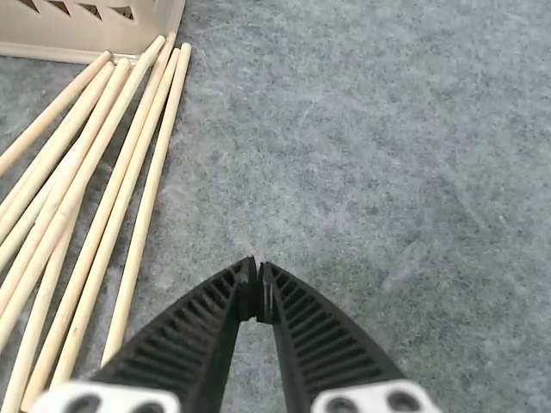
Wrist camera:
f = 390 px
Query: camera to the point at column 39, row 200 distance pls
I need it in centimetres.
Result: around 17.7cm
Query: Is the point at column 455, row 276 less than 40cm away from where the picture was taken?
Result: yes
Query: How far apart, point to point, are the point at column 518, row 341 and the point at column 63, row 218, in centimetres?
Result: around 20.7cm
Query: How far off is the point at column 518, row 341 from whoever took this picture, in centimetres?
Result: around 16.8cm
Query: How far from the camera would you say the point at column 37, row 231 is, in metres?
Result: around 0.169m
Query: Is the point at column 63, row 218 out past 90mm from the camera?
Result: yes
